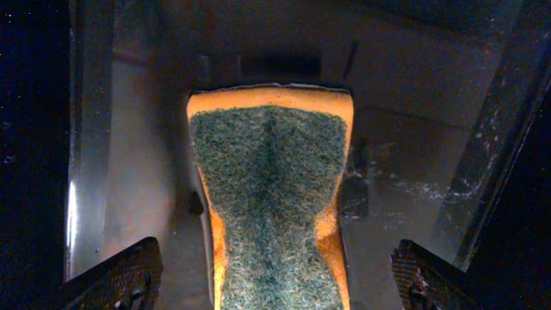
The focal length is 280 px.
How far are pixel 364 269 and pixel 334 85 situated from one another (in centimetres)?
8.3

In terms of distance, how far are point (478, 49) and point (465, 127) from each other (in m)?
0.029

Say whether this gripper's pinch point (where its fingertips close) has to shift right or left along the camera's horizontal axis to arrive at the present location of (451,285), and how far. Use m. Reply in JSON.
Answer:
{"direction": "right", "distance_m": 0.042}

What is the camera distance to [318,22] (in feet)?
0.325

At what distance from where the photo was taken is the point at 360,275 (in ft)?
0.417

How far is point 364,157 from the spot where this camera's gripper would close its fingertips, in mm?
52

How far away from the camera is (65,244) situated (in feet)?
0.397

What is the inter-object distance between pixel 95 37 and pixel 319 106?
8.5 cm

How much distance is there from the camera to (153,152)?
0.112 meters

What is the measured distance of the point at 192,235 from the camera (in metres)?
0.122

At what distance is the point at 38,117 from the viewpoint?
10.4cm

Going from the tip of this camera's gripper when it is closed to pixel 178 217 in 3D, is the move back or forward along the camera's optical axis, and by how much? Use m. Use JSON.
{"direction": "forward", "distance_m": 0.024}

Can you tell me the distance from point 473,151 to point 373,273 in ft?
0.221

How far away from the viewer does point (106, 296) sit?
67 mm

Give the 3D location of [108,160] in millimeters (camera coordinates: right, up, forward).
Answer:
(-69, -2, 113)

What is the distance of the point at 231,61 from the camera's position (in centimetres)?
10.3

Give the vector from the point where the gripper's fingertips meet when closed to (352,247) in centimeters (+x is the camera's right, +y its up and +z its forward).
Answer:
(3.4, -0.7, 2.8)

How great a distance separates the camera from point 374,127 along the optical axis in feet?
0.358

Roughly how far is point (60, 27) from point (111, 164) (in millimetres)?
53

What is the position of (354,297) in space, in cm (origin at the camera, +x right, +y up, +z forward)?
(3.6, -6.6, 13.0)

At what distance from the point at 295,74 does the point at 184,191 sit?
65mm

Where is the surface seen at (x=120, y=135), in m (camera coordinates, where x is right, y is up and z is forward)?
(-0.062, 0.008, 0.110)
